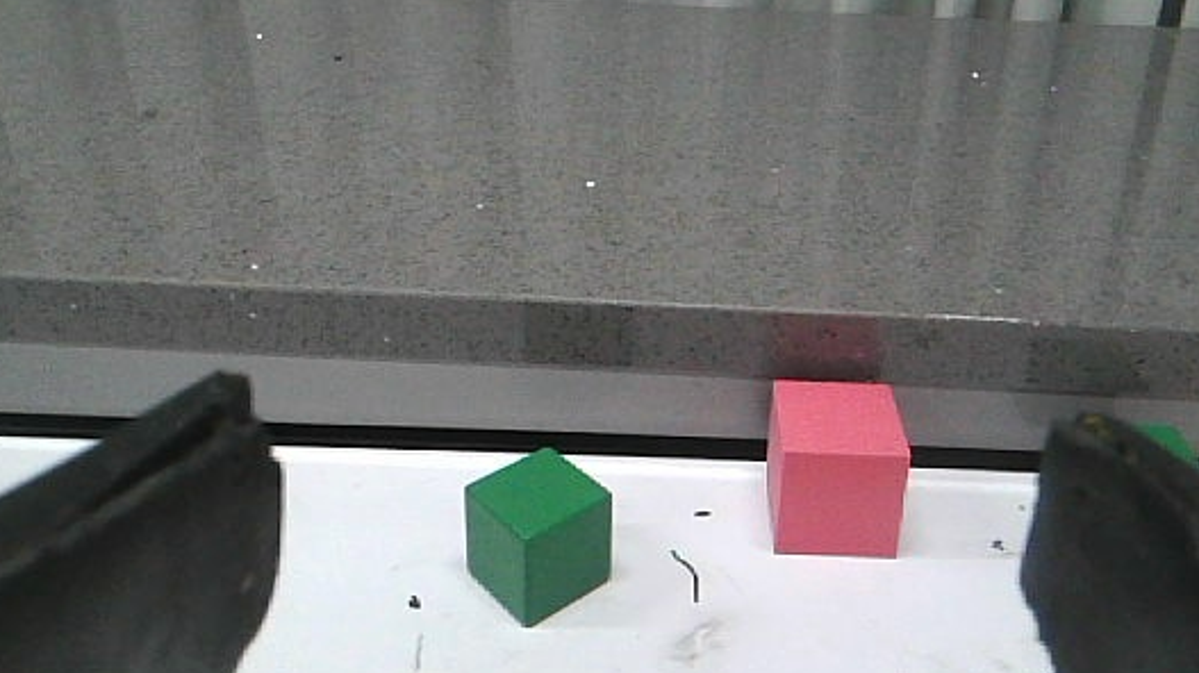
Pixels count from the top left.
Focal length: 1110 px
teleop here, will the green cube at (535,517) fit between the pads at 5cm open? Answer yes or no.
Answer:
No.
